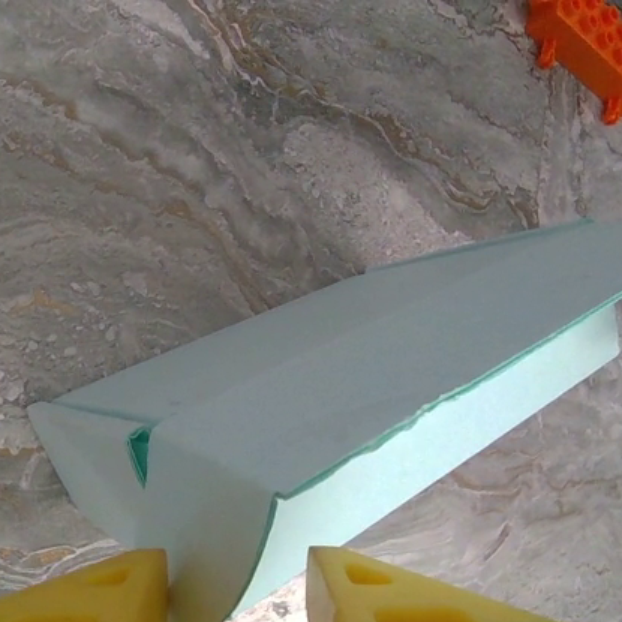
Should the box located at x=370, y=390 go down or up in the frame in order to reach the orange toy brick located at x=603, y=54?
Up.
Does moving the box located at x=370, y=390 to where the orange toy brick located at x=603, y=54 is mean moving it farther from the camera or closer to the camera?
Farther.
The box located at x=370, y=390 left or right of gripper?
Right.
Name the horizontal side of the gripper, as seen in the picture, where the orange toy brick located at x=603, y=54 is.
Right.
